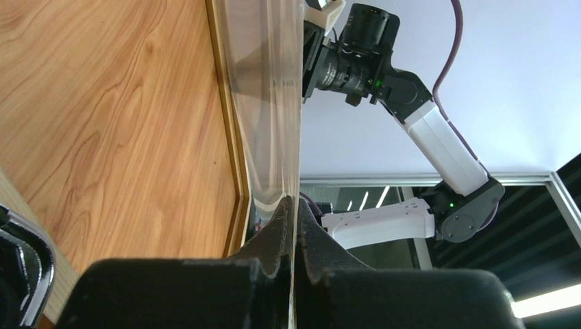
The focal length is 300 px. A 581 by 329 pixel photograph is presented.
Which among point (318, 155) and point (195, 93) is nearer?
point (195, 93)

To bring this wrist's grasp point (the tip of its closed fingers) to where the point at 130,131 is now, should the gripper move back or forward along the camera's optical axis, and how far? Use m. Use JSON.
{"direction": "forward", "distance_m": 0.020}

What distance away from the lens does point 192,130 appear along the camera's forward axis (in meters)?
0.273

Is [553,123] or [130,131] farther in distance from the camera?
[553,123]

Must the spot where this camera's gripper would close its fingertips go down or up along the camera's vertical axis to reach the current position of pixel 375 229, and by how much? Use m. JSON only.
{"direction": "down", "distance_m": 0.096}

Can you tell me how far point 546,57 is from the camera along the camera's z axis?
1.925 ft

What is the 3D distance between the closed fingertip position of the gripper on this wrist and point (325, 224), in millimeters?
416

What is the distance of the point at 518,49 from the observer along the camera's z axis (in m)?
0.572

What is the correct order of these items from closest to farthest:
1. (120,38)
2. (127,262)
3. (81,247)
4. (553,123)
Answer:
(127,262) → (81,247) → (120,38) → (553,123)

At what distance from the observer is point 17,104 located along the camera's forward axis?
0.100 meters

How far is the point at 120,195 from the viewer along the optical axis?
158 millimetres

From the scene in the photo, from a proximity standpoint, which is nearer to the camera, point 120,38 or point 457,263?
point 120,38

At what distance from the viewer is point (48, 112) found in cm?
11.2

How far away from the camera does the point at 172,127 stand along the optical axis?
230 millimetres

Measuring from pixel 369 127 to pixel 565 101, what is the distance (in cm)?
44.8

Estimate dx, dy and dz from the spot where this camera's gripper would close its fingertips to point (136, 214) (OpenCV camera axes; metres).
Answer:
(-0.094, 0.010, 0.025)

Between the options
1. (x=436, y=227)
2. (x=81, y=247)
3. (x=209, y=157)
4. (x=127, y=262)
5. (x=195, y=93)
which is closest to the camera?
(x=127, y=262)

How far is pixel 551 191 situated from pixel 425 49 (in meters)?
0.721

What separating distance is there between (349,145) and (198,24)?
59.4 centimetres

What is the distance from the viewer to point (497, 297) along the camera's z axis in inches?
1.21

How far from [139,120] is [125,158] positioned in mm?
28

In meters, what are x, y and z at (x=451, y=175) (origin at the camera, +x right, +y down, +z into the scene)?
(0.259, 0.014, 0.489)

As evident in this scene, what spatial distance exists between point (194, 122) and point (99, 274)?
26.3cm

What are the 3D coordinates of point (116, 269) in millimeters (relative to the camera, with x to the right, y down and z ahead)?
(-20, 11, 32)

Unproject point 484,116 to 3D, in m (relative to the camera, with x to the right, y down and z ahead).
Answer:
(0.461, -0.125, 0.719)

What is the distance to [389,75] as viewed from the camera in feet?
1.369

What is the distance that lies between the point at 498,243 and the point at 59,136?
338.6 centimetres
